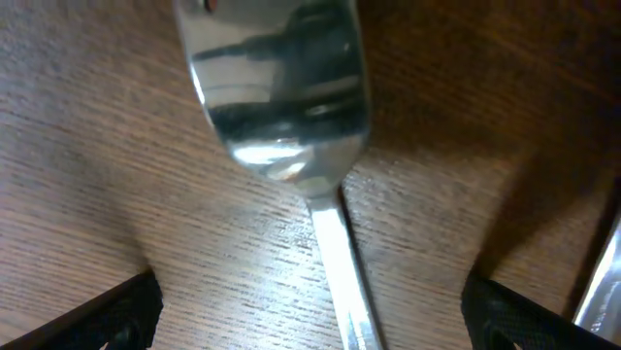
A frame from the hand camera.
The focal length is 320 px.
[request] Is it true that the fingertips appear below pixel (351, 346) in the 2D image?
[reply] no
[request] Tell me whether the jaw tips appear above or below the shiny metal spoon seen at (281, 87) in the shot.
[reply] below
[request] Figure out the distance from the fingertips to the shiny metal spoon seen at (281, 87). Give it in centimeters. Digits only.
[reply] 6.3
